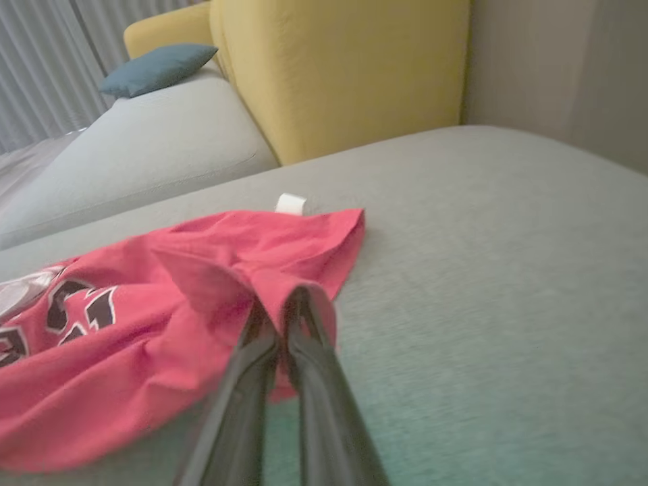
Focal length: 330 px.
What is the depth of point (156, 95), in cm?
128.5
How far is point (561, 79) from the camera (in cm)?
39.7
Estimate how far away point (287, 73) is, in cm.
48.7
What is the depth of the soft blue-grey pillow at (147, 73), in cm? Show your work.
Actual span ≈ 55.7 cm
Endpoints: (105, 93), (211, 46)
Span in pixels = sqrt((211 - 105)^2 + (93 - 46)^2) = 116 px
Depth = focal length * actual span / span in pixels = 330 * 55.7 / 116 = 158.5 cm
